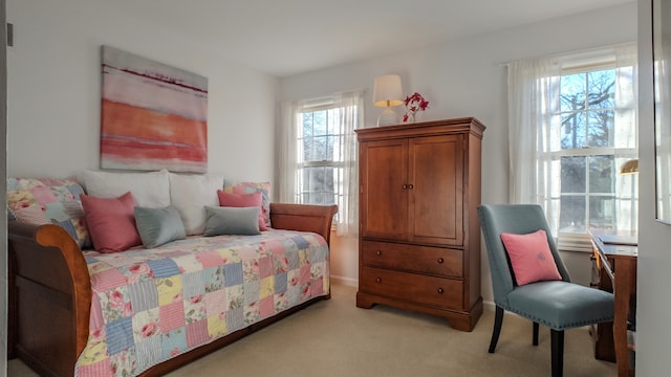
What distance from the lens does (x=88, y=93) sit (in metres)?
2.66

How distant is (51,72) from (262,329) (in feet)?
7.46

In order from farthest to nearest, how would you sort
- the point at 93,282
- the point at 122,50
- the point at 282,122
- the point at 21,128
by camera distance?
the point at 282,122 > the point at 122,50 > the point at 21,128 > the point at 93,282

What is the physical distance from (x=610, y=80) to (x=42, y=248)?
3.73 m

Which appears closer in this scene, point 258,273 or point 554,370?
point 554,370

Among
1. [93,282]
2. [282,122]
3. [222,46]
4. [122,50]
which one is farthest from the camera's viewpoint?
[282,122]

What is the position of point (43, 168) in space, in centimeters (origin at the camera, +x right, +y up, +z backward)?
(-195, 14, -243)

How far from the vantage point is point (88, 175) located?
255 centimetres

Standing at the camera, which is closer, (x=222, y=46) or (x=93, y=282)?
(x=93, y=282)

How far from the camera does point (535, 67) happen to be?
288 centimetres

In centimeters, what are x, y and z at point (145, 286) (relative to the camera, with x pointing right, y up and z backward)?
(-98, -50, -187)

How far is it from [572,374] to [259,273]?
76.8 inches

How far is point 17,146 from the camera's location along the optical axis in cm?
232

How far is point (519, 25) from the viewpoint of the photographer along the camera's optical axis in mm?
2965

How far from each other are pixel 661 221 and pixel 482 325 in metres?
1.92

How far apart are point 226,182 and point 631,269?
10.6ft

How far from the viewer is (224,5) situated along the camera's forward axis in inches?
105

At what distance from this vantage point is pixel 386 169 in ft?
9.86

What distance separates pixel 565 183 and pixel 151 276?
9.72 ft

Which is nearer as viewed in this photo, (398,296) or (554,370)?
(554,370)

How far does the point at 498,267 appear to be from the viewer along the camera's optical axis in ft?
7.09

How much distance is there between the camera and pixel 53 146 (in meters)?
2.48

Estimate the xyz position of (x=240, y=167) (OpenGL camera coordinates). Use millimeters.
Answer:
(-1008, 228, -3879)
